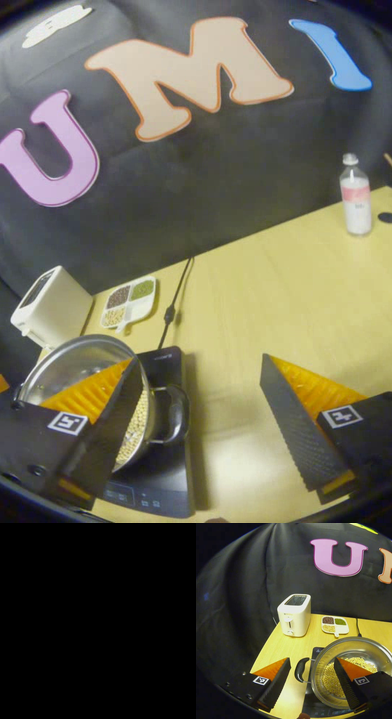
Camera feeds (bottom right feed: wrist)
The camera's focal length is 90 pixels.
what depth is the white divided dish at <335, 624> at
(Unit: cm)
The white divided dish at <335, 624> has a depth from the camera of 39.6 centimetres.

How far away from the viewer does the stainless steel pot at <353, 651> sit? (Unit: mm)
From the viewpoint of this photo, the stainless steel pot at <353, 651> is 214 millimetres away.

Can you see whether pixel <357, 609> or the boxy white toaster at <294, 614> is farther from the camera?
Between pixel <357, 609> and the boxy white toaster at <294, 614>, the more distant from the lens is pixel <357, 609>.

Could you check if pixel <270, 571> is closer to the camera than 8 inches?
No.

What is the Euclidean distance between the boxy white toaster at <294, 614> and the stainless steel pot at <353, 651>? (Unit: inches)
The boxy white toaster at <294, 614> and the stainless steel pot at <353, 651> sit about 10.0 inches from each other.

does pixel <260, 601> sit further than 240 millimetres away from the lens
Yes.

